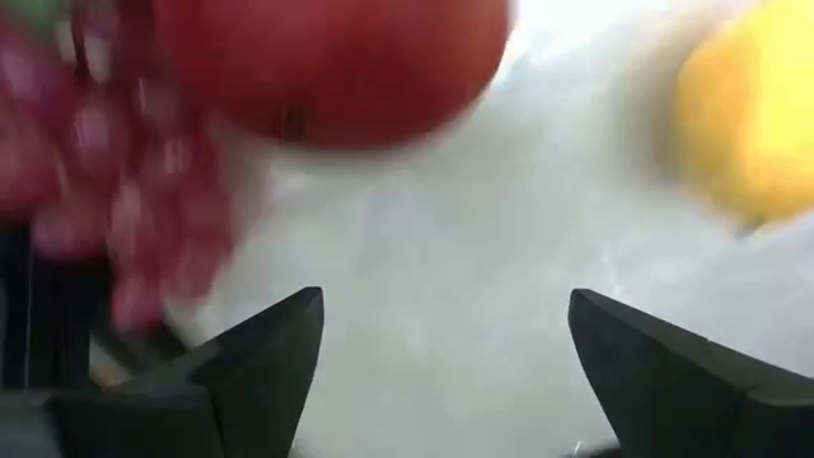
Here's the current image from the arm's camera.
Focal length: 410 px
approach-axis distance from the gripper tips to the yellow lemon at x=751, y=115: 1.7 in.
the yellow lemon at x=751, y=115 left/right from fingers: Right 4.0 in.
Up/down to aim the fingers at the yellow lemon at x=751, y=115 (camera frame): Up.
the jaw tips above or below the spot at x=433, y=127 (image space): Below.
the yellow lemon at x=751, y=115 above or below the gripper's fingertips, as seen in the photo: Above.
